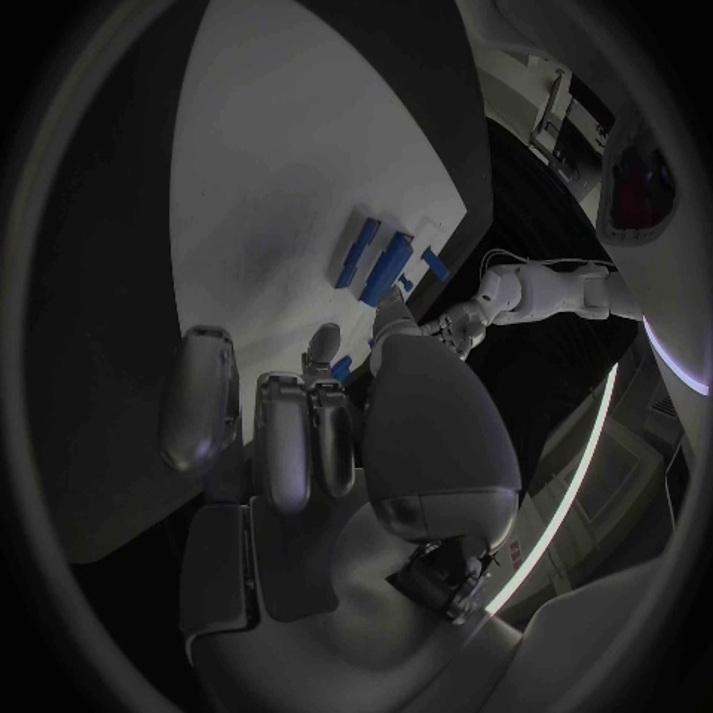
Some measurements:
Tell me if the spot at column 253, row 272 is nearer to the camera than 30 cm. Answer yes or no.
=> yes
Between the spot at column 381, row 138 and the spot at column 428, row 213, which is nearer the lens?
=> the spot at column 381, row 138
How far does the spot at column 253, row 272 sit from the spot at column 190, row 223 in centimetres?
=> approx. 4.5 cm
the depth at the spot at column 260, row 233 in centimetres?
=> approx. 9.2 cm
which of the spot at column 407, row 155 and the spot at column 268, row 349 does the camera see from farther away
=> the spot at column 268, row 349
